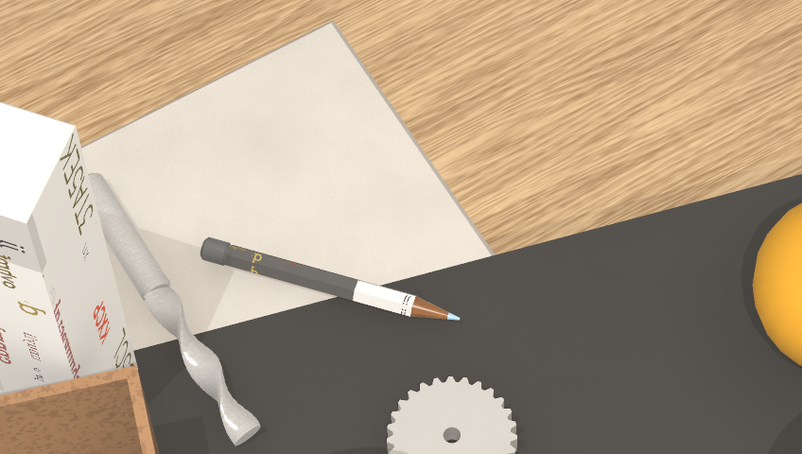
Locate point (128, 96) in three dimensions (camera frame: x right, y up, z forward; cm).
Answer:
(-20.7, 9.9, 207.8)

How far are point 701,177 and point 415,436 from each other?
1072 mm

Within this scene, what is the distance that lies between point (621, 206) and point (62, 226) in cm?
117.3

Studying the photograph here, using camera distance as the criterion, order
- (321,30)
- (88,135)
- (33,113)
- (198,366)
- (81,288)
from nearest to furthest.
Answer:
(33,113)
(81,288)
(198,366)
(321,30)
(88,135)

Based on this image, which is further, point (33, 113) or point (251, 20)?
point (251, 20)

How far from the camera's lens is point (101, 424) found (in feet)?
3.129

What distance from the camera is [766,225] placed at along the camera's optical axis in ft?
3.397

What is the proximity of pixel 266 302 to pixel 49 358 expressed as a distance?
0.388 ft

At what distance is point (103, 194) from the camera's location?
1.037 metres

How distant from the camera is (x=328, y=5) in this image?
2.113m

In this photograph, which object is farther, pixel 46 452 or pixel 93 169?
pixel 93 169

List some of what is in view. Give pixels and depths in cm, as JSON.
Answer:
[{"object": "pencil", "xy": [320, 280], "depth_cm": 102.0}]

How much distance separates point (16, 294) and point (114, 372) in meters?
0.053

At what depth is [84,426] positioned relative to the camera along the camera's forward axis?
952mm

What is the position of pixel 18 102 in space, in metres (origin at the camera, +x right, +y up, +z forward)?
(-0.290, 0.094, 2.078)

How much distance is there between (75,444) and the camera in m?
0.962

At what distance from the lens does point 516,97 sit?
6.783ft

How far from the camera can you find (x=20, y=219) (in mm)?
844
